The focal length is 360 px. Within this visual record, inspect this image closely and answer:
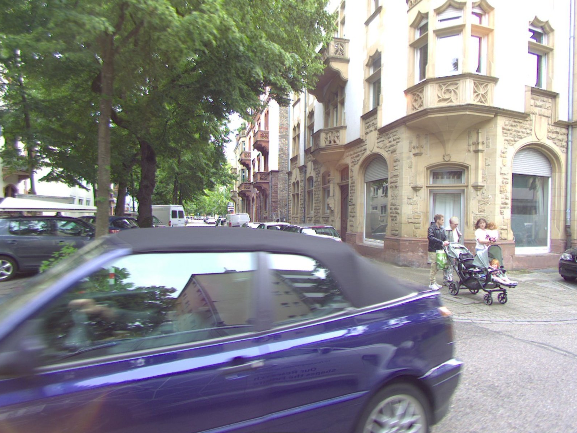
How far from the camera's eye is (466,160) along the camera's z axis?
420 inches

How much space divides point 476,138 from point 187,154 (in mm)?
26059

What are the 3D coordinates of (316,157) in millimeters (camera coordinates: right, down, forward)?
(1343, -2750, 17339)

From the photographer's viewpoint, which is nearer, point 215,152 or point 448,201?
point 448,201

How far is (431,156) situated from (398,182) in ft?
4.06

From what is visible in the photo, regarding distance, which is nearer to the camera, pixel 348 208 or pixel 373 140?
pixel 373 140

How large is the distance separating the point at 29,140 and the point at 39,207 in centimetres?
207

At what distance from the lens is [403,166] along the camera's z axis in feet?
37.4

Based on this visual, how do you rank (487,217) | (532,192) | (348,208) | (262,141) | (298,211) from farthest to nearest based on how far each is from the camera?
(262,141) → (298,211) → (348,208) → (532,192) → (487,217)

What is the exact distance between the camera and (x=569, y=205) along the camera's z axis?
1154cm

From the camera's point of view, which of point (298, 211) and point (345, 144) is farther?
point (298, 211)

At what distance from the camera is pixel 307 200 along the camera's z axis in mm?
21374

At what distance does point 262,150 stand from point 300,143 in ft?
42.7

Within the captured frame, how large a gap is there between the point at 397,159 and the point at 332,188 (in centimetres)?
561

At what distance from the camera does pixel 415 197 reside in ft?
37.0

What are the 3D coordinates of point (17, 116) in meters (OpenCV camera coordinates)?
(-8.65, -3.08, 11.29)

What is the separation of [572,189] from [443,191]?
4.05m

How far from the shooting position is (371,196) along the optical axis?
14.7m

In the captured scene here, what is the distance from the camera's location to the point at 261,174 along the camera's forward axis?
32291mm

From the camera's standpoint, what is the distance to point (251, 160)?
41.6m

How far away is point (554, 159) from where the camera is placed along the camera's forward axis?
1166 centimetres

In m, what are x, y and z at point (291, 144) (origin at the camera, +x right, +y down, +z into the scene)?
(0.22, -4.80, 24.51)

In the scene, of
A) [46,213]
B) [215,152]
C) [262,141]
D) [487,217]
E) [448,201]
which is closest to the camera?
[46,213]
